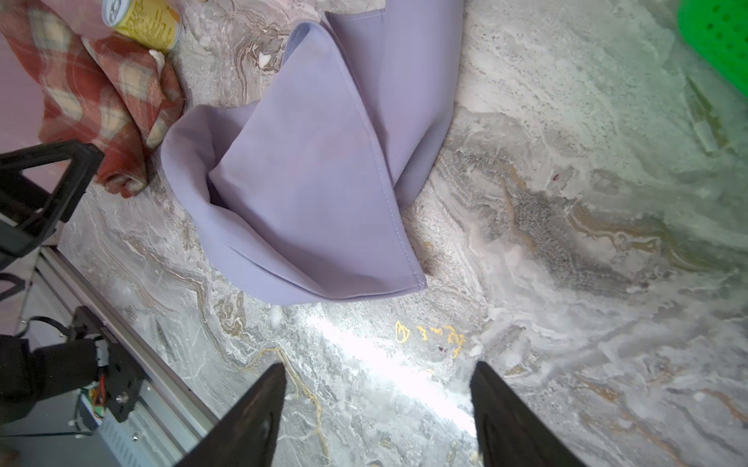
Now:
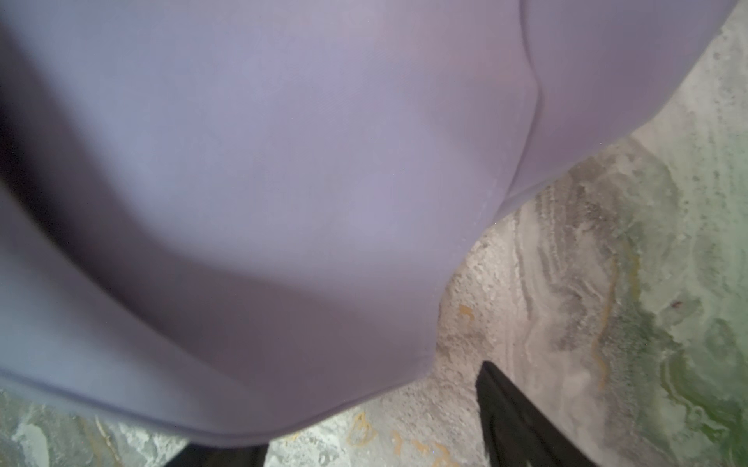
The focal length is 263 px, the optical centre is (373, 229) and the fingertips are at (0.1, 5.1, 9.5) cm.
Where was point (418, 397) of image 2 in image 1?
[423, 302]
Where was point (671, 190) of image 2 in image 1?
[511, 122]
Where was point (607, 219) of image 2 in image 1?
[481, 158]
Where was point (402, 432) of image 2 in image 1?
[423, 325]
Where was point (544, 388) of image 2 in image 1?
[494, 267]
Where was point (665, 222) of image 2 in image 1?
[518, 138]
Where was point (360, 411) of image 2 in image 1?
[397, 321]
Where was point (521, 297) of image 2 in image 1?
[454, 222]
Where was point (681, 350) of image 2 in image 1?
[578, 202]
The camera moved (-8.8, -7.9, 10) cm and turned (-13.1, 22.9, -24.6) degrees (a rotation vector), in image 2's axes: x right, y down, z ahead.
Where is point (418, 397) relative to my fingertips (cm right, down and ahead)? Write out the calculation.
Same point in image 1: (423, 302)
Lens distortion: small
Without the rotation = (423, 302) rotated by (13.1, -22.9, 24.6) degrees = (297, 233)
Parallax in y = 233 - 397 = -164 px
Pixels from centre = 233 - 229 = 4 px
Depth = (focal length × move down - pixels from centre × move ahead) / parallax = (263 × (-7.9) - 4 × 10) / (-164) = (-2077.7 - 40) / (-164) = -2117.7 / (-164) = 12.9 cm
Right of the camera ≈ 2.2 cm
Down from the camera ≈ 7.7 cm
From the fingertips = (right, down, depth) - fingertips = (2.2, 7.7, 12.9) - (0.1, 5.1, 9.5) = (2.1, 2.6, 3.4) cm
Would the fingertips close on that exact spot? no
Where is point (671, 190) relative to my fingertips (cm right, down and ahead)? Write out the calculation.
Same point in image 1: (511, 122)
Lens distortion: small
Without the rotation = (511, 122) rotated by (13.1, -22.9, 24.6) degrees = (445, 113)
Parallax in x = 445 - 671 = -226 px
Pixels from centre = 445 - 373 = 72 px
Depth = (focal length × move right - pixels from centre × move ahead) / parallax = (263 × (-8.8) - 72 × 10) / (-226) = (-2314.4 - 720) / (-226) = -3034.4 / (-226) = 13.4 cm
Right of the camera ≈ 15.2 cm
Down from the camera ≈ -1.8 cm
From the fingertips = (right, down, depth) - fingertips = (15.2, -1.8, 13.4) - (0.1, 5.1, 9.5) = (15.1, -6.9, 3.9) cm
Would the fingertips close on that exact spot? no
